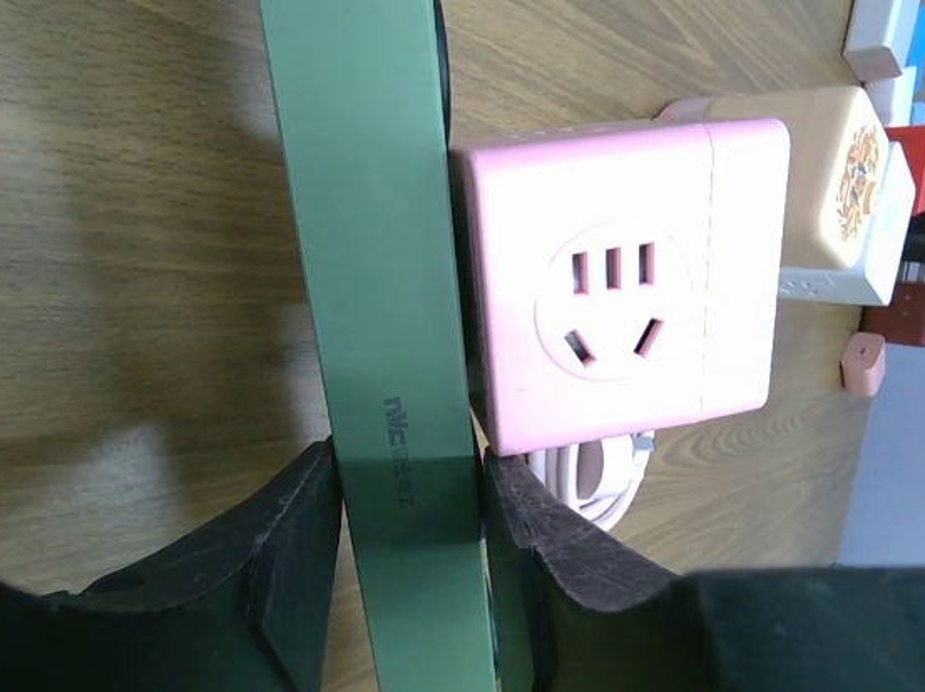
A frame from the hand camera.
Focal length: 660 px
### To swap the places of the green power strip and the pink cube socket, which way in the image must the pink cube socket move, left or right?
A) right
B) left
B) left

### If this photo were rotated a quarter turn counterclockwise, would the green power strip end up below or above the pink cube socket?
A) below
B) above
A) below

